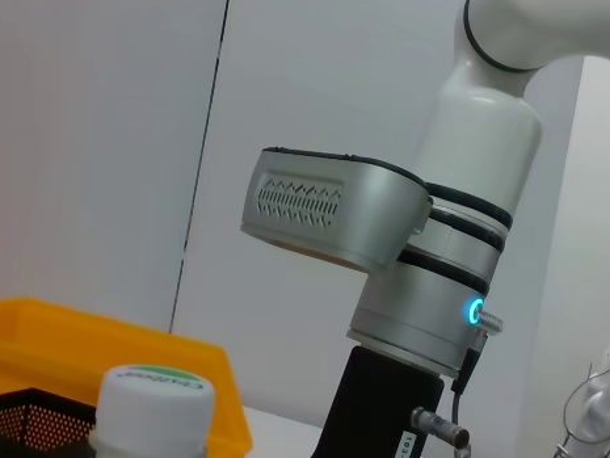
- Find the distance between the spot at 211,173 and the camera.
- about 931 millimeters
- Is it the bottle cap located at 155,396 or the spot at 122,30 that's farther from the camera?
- the spot at 122,30
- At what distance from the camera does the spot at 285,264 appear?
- about 899 millimeters
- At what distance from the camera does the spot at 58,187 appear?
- about 694 millimeters
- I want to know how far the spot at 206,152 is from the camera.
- about 934 millimeters
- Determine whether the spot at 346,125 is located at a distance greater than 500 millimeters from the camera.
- yes
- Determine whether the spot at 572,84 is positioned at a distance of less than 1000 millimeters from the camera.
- yes
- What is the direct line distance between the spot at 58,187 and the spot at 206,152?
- about 265 millimeters
